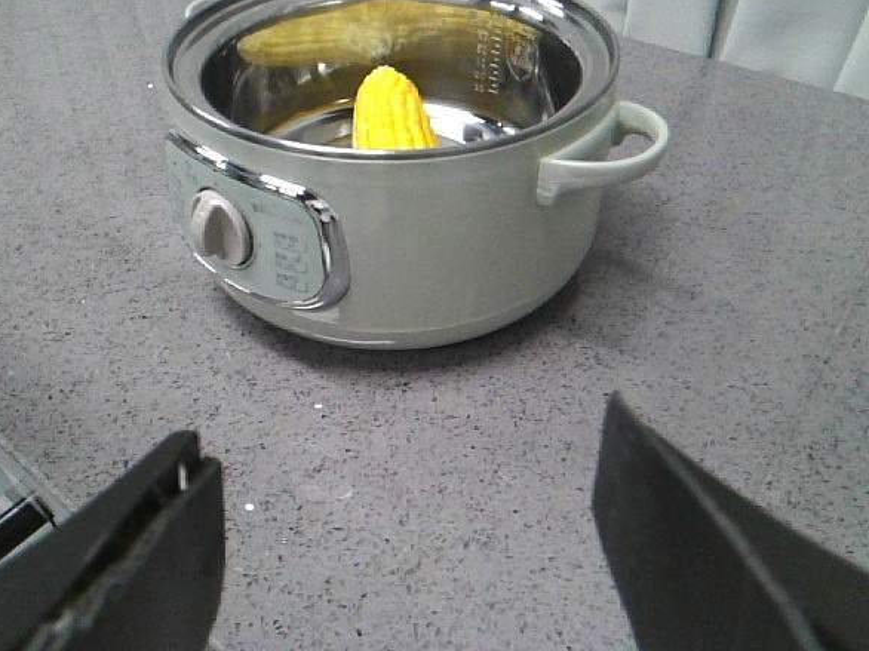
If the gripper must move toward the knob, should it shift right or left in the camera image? left
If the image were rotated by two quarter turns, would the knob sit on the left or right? right
